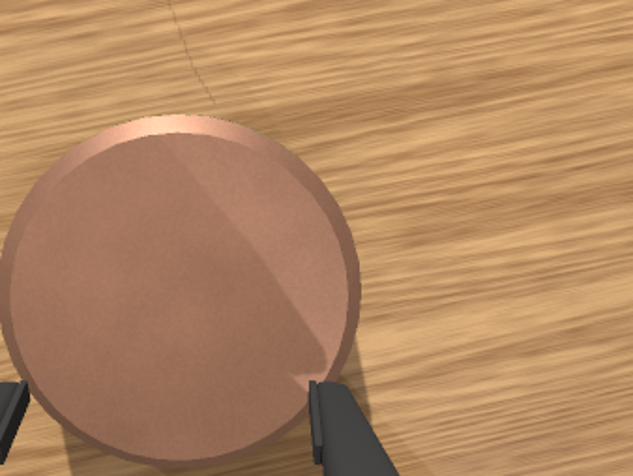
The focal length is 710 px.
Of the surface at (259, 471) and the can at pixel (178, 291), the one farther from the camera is the surface at (259, 471).
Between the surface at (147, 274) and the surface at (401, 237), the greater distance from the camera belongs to the surface at (401, 237).
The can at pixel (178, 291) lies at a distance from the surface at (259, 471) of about 7 cm.
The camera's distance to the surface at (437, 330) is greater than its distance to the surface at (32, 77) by 3 cm.
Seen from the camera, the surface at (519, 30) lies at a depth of 20 cm.
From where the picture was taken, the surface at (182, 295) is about 16 cm away.
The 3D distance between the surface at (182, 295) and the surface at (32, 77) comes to 7 cm.
